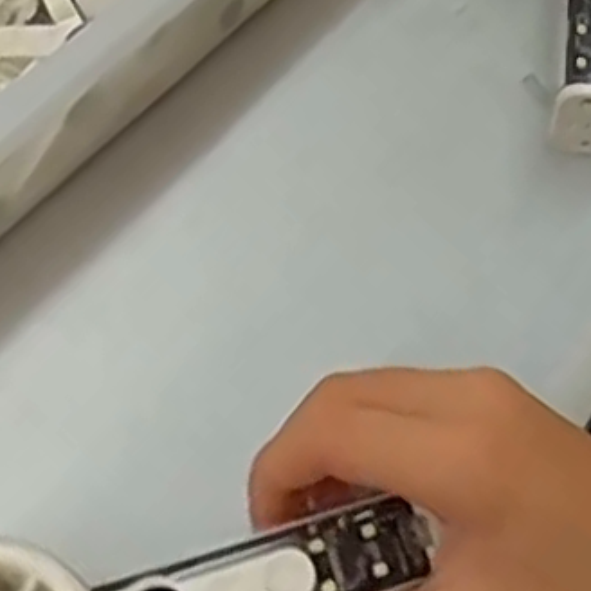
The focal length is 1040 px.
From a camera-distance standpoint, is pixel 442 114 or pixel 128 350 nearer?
pixel 128 350

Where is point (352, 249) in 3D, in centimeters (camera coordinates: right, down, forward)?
(2.1, -1.7, 38.2)

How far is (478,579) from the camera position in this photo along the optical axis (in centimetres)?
27.4

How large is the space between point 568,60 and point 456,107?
5.3 centimetres

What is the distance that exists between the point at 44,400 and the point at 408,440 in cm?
14.7

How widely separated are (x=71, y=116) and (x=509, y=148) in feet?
0.53

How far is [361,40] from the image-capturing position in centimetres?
42.6

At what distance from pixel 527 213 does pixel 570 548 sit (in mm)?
143

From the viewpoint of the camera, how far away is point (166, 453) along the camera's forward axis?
347mm

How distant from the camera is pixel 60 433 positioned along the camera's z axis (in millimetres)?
354

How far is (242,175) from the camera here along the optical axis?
1.312ft

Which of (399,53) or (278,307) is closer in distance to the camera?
(278,307)

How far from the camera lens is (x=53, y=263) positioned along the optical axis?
0.39 metres

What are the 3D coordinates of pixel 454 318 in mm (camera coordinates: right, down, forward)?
(56, 8, 361)

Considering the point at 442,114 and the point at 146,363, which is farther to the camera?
the point at 442,114

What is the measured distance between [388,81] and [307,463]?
194 millimetres

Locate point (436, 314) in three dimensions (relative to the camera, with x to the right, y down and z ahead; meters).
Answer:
(0.050, 0.007, 0.361)

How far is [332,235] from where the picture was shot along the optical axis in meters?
0.39

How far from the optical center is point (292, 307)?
0.37 metres

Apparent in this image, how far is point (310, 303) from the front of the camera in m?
0.37

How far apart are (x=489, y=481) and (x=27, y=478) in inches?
6.14
